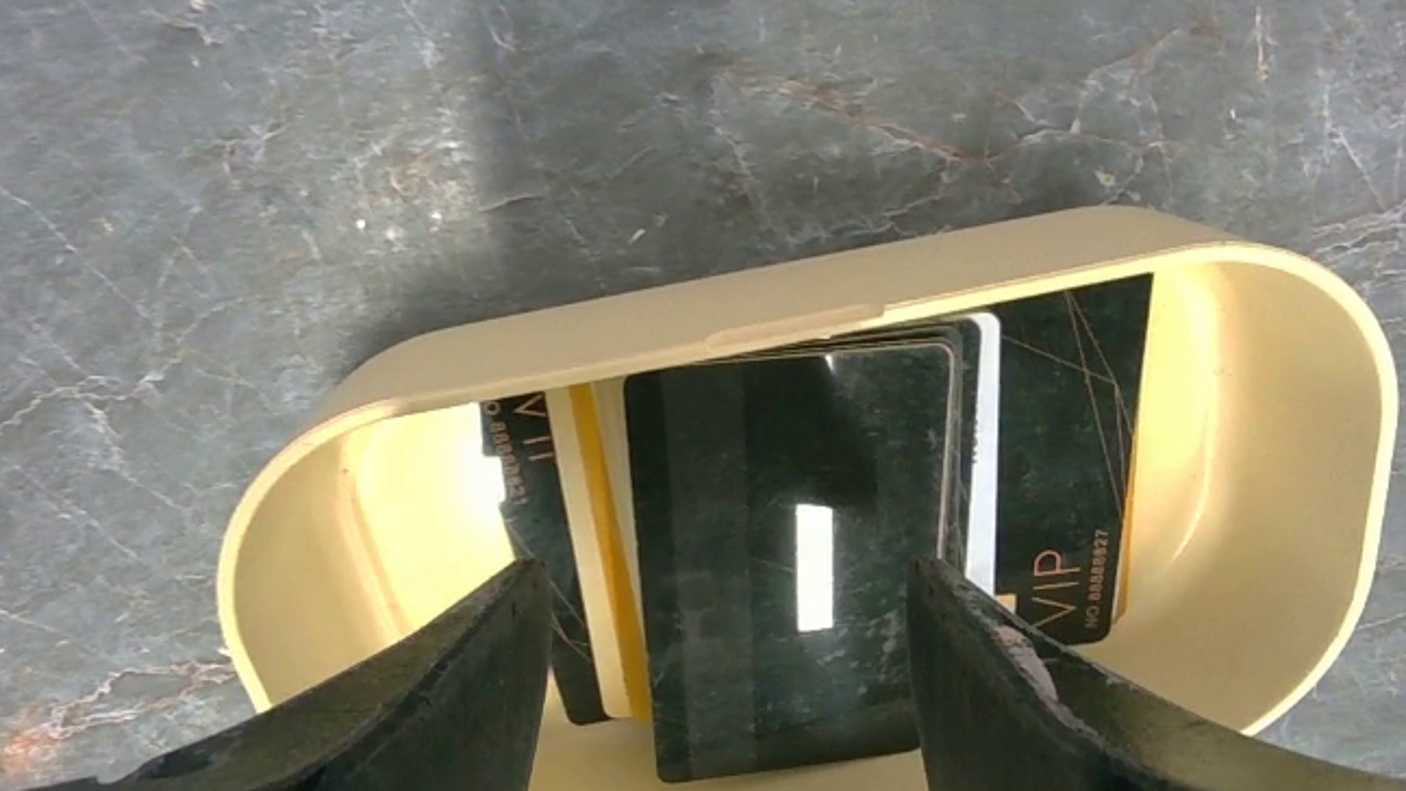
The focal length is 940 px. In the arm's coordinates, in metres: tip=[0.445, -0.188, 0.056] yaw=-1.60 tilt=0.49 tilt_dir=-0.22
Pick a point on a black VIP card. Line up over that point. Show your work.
Black VIP card: at (794, 476)
Going straight down, the gripper lands at: (715, 529)
Offset right in the image ≈ 0.013 m
Offset up in the image ≈ 0.010 m
Image right, in the arm's axes = (cos(yaw), sin(yaw)) = (cos(-1.60), sin(-1.60)) = (-0.029, -1.000)
Image up, in the arm's axes = (-sin(yaw), cos(yaw)) = (1.000, -0.029)
Move = offset right × image right + offset up × image up = 0.013 × (-0.029, -1.000) + 0.010 × (1.000, -0.029) = (0.010, -0.013) m
Target = tip + move = (0.445, -0.188) + (0.010, -0.013) = (0.455, -0.201) m
Length of the move = √(0.010² + (-0.013)²) = 0.016 m
Lined up to begin with (within 0.02 m)? 0.016 < 0.02, so yes
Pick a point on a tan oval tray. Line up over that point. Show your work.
Tan oval tray: at (359, 542)
Going straight down, the gripper lands at: (715, 529)
Offset right in the image ≈ -0.068 m
Offset up in the image ≈ -0.010 m
Image right, in the arm's axes = (cos(yaw), sin(yaw)) = (cos(-1.60), sin(-1.60)) = (-0.029, -1.000)
Image up, in the arm's axes = (-sin(yaw), cos(yaw)) = (1.000, -0.029)
Move = offset right × image right + offset up × image up = -0.068 × (-0.029, -1.000) + (-0.010) × (1.000, -0.029) = (-0.008, 0.068) m
Target = tip + move = (0.445, -0.188) + (-0.008, 0.068) = (0.437, -0.120) m
Length of the move = √((-0.008)² + 0.068²) = 0.068 m
Lined up to begin with (within 0.02 m)? 0.068 ≥ 0.02, so no
